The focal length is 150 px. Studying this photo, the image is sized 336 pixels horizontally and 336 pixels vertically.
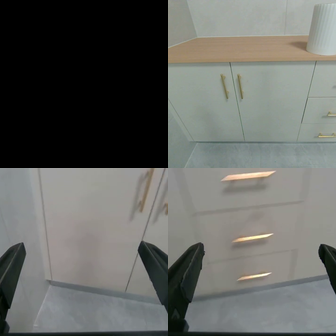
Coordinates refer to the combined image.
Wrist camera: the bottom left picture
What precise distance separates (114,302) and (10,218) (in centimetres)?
70.7

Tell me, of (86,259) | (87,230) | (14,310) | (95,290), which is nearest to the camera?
(14,310)

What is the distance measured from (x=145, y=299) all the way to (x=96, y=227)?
0.551 m

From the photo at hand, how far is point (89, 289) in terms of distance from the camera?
912 mm

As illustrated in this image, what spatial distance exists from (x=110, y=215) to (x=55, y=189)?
22.2 cm

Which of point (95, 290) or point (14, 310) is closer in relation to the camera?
point (14, 310)

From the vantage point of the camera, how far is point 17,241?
1.612ft

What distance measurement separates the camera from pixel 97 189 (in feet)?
1.714

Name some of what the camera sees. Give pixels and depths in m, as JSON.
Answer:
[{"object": "double cabinet doors", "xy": [109, 228], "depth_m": 0.605}]

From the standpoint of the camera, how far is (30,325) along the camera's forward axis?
27.40 inches

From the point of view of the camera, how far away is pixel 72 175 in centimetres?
50.8

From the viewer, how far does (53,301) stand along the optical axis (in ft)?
2.792

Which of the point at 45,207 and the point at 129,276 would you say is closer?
the point at 45,207

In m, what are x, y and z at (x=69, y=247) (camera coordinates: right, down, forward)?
(-0.065, -0.021, 0.683)

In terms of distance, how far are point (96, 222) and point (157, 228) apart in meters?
0.223

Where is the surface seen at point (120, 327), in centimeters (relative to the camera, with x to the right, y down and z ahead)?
(17.8, 37.6, 77.0)

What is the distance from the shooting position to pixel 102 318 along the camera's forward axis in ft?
2.625

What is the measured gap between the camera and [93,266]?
2.407 ft
